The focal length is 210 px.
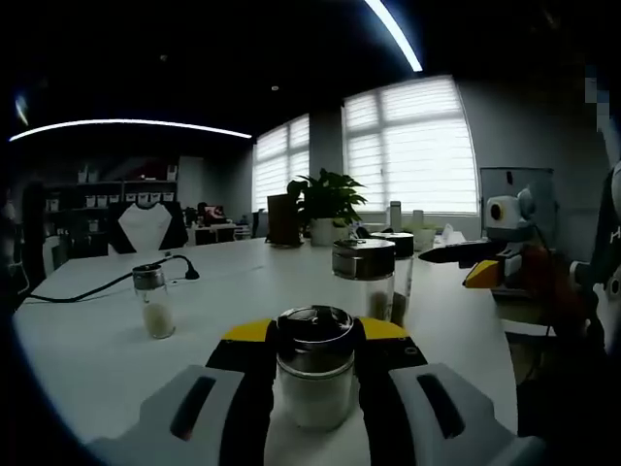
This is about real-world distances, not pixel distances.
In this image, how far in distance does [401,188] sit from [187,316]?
2412 millimetres

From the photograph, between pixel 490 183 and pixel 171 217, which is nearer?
pixel 171 217

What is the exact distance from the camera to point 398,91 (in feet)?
6.802

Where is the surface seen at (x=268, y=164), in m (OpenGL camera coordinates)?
(-0.961, 1.306, -3.833)

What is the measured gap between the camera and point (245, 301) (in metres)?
0.326

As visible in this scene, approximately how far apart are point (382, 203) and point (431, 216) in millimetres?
637

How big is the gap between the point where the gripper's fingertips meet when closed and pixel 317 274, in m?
0.381

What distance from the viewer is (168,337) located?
0.182m

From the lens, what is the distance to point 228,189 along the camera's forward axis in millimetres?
4755

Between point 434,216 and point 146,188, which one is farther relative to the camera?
point 146,188

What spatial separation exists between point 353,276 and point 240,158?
4.954 metres

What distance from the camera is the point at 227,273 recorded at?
1.613ft

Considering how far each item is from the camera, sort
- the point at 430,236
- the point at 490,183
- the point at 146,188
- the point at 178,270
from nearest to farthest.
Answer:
the point at 178,270
the point at 430,236
the point at 490,183
the point at 146,188

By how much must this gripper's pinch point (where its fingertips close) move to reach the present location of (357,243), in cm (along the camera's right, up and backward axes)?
(3.7, 4.0, -4.9)

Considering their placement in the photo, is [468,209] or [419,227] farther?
[468,209]

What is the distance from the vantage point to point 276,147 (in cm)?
368.1

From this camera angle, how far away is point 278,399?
0.401 feet

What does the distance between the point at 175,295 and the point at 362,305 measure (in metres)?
0.357

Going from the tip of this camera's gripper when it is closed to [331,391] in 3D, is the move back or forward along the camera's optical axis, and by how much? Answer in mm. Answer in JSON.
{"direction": "back", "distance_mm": 31}

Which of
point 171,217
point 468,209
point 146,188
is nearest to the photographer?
point 171,217

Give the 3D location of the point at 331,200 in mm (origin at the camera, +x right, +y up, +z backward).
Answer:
(65, 136, -916)

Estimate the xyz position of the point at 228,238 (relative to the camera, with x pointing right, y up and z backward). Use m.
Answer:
(-1.455, -0.127, -3.158)

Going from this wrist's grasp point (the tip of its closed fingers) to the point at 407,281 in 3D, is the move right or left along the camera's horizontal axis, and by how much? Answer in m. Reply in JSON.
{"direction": "right", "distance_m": 0.104}

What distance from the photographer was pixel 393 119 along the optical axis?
219.6cm

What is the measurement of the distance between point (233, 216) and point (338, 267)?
4.950m

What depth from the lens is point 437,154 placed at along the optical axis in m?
1.913

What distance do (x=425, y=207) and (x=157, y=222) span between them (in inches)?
95.05
